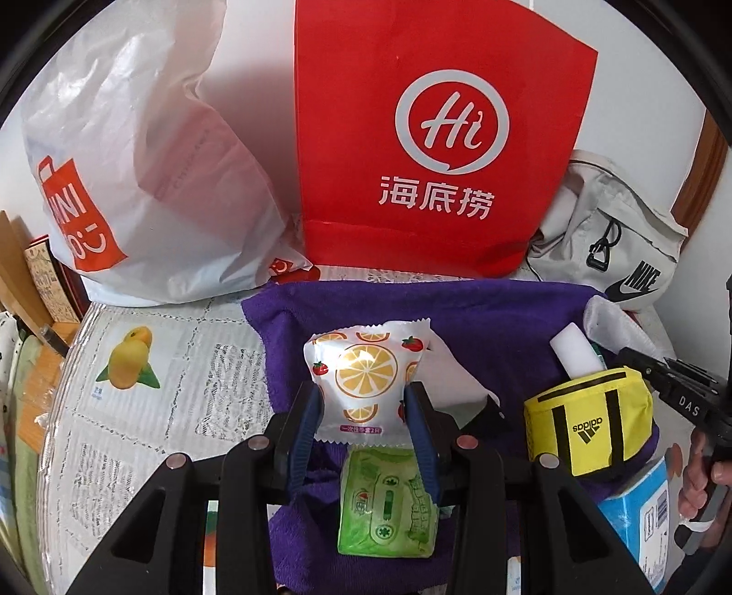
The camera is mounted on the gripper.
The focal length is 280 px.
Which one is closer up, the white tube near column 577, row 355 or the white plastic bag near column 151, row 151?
That would be the white plastic bag.

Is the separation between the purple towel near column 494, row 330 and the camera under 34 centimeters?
yes

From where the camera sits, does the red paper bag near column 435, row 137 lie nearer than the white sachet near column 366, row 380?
no

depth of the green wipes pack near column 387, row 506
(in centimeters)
Somewhere near 12.0 centimeters.

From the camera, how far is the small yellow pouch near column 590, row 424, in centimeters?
About 14.7 centimeters from the camera.

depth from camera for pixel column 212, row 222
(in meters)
About 0.171 meters from the camera.

